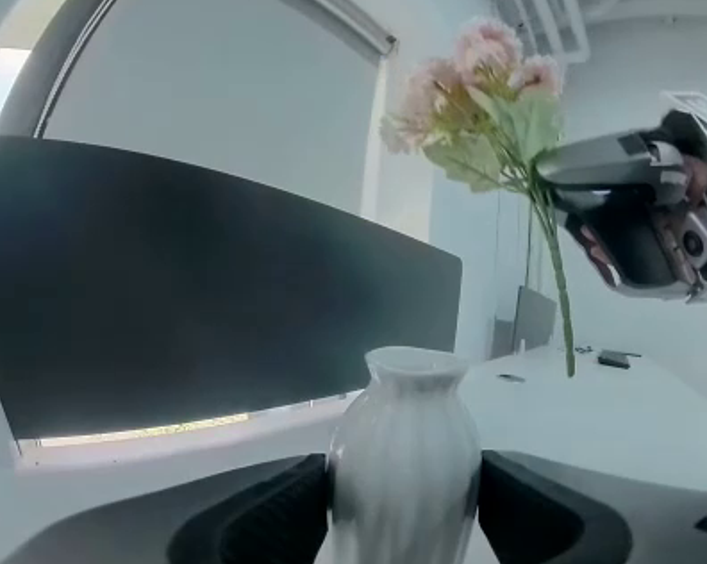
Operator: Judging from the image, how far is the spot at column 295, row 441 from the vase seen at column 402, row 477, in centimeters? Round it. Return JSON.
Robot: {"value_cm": 22}
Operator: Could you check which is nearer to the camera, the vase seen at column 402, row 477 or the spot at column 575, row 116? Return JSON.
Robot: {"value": "vase seen at column 402, row 477"}
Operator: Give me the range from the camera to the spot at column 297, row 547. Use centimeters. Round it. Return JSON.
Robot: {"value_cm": 6}
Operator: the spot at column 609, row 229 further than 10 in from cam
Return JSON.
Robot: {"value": false}
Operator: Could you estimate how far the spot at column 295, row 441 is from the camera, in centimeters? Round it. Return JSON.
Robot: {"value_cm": 24}
